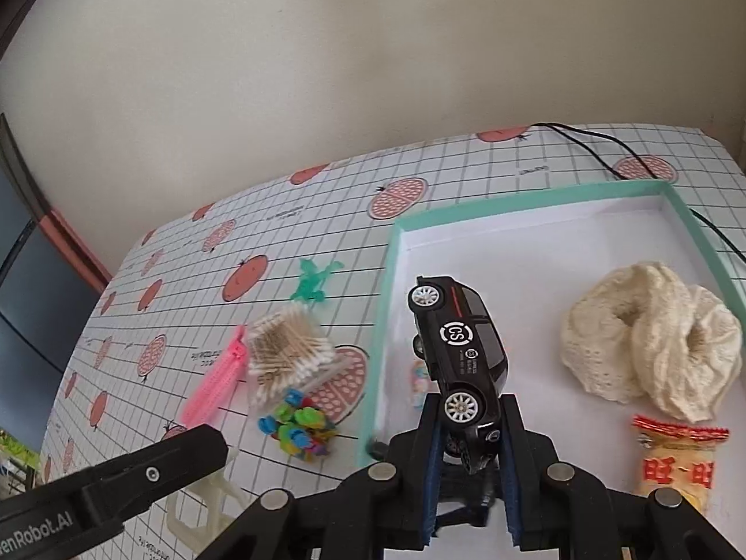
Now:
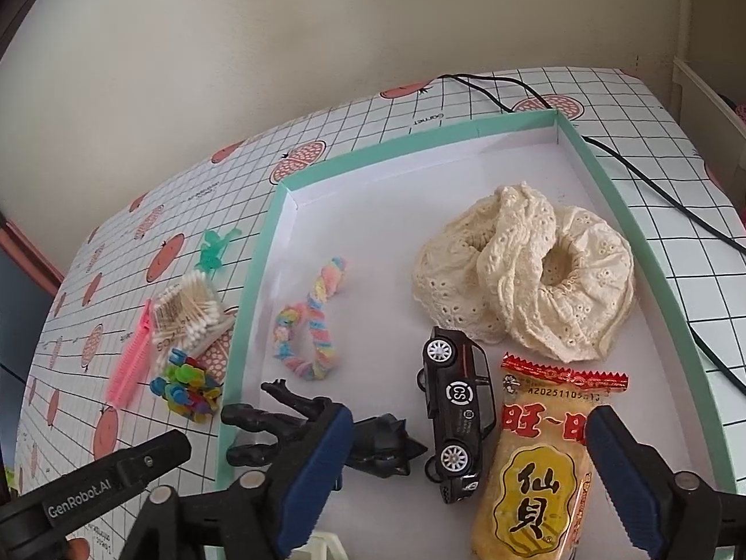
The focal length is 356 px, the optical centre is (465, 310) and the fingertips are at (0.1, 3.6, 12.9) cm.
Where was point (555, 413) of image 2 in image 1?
[683, 464]
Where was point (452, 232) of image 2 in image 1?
[593, 300]
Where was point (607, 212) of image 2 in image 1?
[714, 286]
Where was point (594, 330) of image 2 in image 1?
[711, 395]
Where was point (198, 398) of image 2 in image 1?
[316, 440]
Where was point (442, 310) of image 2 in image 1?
[593, 375]
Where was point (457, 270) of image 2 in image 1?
[610, 341]
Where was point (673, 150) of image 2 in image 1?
out of view
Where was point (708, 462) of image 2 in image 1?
out of view
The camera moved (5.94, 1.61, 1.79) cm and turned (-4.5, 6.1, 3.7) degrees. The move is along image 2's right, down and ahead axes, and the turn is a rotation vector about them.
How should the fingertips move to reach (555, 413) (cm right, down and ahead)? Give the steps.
In image 1: (683, 464)
Lens distortion: too large to triangulate
Depth by eye ≈ 12.9 cm
Right of the camera ≈ 3.4 cm
Down from the camera ≈ 3.9 cm
Offset = (right, down, depth) − fingertips = (3.4, 3.9, 12.9) − (0.1, 3.6, 12.9) = (3.3, 0.3, 0.0) cm
If I closed now, would that point be between the fingertips? maybe
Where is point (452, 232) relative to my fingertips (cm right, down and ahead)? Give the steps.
In image 1: (593, 300)
Lens distortion: small
Corrected for the turn = (593, 300) rotated by (4.5, -6.1, -3.7) degrees = (551, 266)
Parallax in x = 551 − 452 = 99 px
Pixels from centre = 551 − 465 = 86 px
Depth = (focal length × move right − pixels from centre × move ahead) ÷ parallax = (356 × 5.94 − 86 × 1.79) ÷ 99 = (2114.64 − 153.94) ÷ 99 = 1960.7 ÷ 99 = 19.8 cm
Right of the camera = (x − centre x) × depth ÷ focal length = (452 − 465) × 19.8 ÷ 356 = -0.7 cm
Down from the camera = (y − centre y) × depth ÷ focal length = (232 − 310) × 19.8 ÷ 356 = -4.3 cm
Offset = (right, down, depth) − fingertips = (-0.7, -4.3, 19.8) − (0.1, 3.6, 12.9) = (-0.8, -7.9, 6.9) cm
If I closed now, would that point be between the fingertips? no
